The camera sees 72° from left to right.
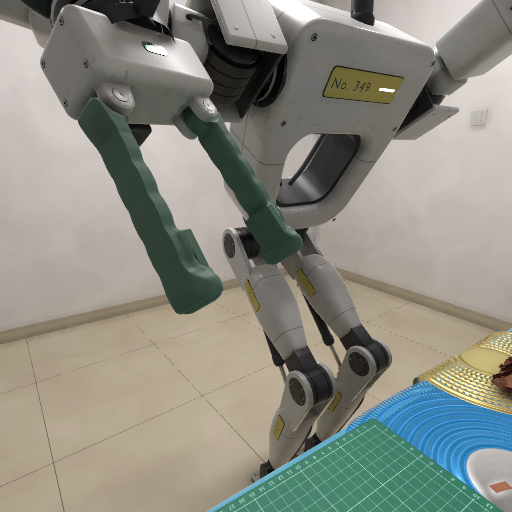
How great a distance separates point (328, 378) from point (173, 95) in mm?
761

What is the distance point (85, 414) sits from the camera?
4.898 feet

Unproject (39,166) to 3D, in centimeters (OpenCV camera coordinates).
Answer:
(-125.9, -52.0, 203.1)

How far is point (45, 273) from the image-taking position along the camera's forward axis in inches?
85.12

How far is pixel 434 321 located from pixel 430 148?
3.705 ft

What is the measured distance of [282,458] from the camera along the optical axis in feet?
3.26

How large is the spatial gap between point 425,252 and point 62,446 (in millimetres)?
2337

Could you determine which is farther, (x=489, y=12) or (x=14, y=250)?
(x=14, y=250)

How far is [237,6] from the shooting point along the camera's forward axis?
53.4 centimetres

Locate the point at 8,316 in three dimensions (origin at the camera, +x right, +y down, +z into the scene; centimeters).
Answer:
(-148.8, 36.4, 210.1)

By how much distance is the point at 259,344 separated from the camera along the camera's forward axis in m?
2.03

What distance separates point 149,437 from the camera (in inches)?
53.52

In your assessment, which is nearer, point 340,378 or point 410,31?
point 340,378

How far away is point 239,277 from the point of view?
3.342ft

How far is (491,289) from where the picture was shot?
6.943ft

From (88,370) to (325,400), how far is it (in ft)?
4.73

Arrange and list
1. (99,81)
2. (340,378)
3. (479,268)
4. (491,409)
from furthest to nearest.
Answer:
(479,268) > (340,378) > (491,409) > (99,81)

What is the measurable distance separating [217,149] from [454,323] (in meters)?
2.41

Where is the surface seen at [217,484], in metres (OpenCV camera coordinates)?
(-0.127, 0.755, 1.155)

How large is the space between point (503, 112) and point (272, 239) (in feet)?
7.46

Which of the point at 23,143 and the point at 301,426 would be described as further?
the point at 23,143

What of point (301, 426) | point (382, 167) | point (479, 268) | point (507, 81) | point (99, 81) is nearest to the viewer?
point (99, 81)

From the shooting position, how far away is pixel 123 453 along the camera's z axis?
1287 mm
